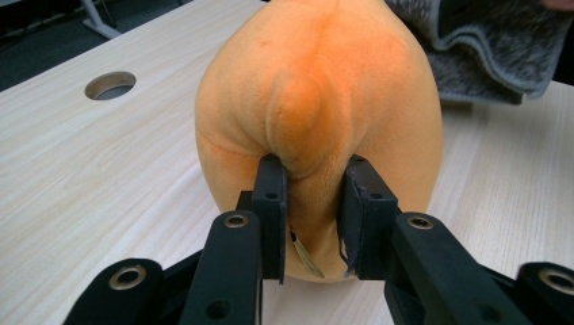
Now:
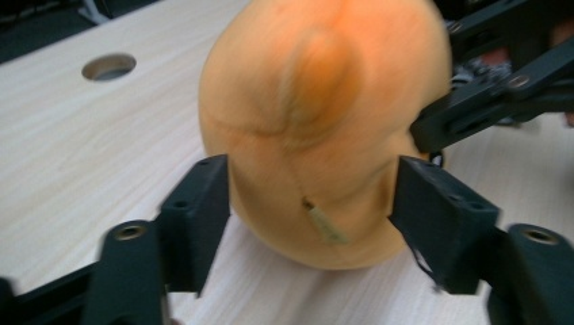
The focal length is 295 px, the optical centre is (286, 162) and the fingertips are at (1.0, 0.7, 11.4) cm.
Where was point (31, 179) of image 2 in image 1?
[40, 198]
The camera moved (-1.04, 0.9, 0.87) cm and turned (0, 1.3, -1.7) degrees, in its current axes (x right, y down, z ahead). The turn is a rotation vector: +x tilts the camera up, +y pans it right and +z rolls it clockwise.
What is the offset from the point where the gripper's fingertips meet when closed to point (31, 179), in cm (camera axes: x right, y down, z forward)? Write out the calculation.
In image 1: (40, 198)
Lens distortion: small
Corrected for the turn = (40, 198) rotated by (0, -1.3, 1.7) degrees = (27, 191)
Parallax in y = 191 - 179 = 12 px
Pixels from centre = 191 - 162 = 29 px
Depth = (focal length * move down - pixels from centre * move ahead) / parallax = (295 * 0.9 - 29 * 0.87) / 12 = (265.5 - 25.23) / 12 = 240.27 / 12 = 20.0 cm
Right of the camera ~ -17.5 cm
Down from the camera ~ 1.2 cm
From the fingertips = (right, down, depth) - fingertips = (-17.5, 1.2, 20.0) - (1.0, 0.7, 11.4) = (-18.5, 0.5, 8.6) cm
Is that point where the fingertips would close? no
